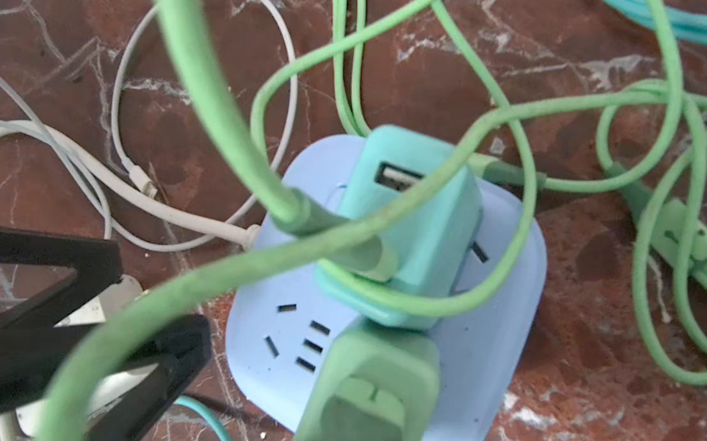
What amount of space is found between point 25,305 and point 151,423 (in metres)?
0.070

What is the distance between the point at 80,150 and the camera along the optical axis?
9.17 inches

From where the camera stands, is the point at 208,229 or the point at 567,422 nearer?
the point at 567,422

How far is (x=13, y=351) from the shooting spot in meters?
0.088

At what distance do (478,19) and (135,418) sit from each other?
0.178 metres

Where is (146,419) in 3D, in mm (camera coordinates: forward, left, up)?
(119, 56, -52)

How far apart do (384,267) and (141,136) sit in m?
0.185

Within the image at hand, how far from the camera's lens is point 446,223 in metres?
0.094

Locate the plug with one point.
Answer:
(366, 410)

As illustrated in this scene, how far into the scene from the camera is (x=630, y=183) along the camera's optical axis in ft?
0.451

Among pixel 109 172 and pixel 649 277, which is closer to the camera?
pixel 649 277

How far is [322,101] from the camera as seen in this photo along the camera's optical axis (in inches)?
7.74

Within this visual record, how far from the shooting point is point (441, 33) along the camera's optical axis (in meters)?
0.183

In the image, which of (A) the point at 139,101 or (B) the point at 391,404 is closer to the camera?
(B) the point at 391,404

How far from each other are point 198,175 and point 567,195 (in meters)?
0.163

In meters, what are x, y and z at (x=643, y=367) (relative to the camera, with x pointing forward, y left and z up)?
(0.141, -0.099, -0.047)

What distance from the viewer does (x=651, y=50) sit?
15.6cm

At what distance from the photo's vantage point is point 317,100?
0.198m
